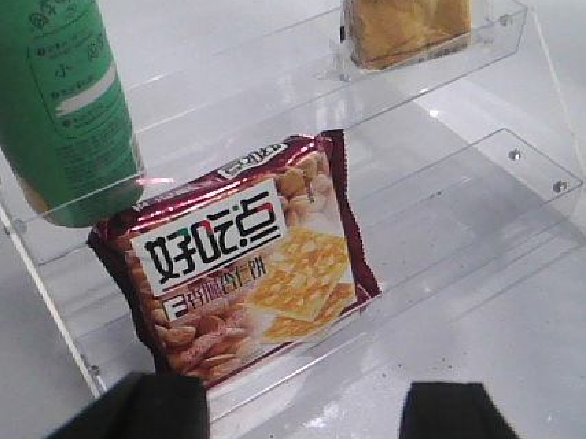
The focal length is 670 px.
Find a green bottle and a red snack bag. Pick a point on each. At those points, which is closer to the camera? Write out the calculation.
Green bottle: at (25, 30), depth ≈ 28.2 cm
Red snack bag: at (235, 265), depth ≈ 35.8 cm
Depths: 28.2 < 35.8
Answer: green bottle
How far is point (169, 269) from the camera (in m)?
0.339
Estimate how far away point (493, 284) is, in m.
0.458
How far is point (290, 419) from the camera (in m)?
0.398
